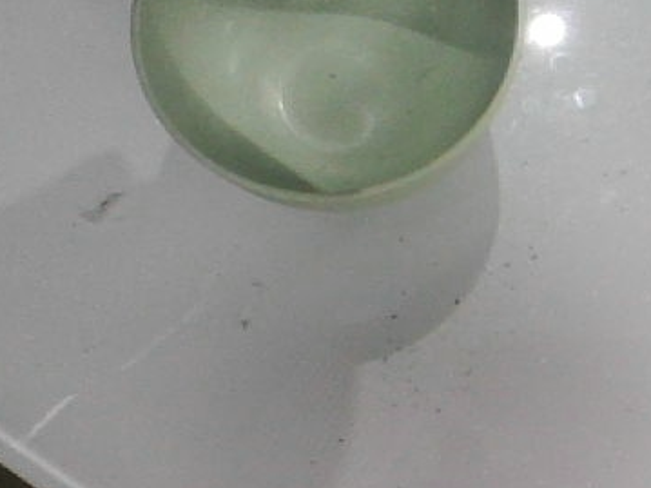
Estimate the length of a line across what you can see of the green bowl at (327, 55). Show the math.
True size: about 12.5 cm
Opposite edges: (136, 64), (508, 64)
Size in the image = 508 - 136 = 372 px
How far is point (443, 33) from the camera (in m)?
0.35
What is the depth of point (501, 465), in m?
0.33
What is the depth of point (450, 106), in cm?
33.8
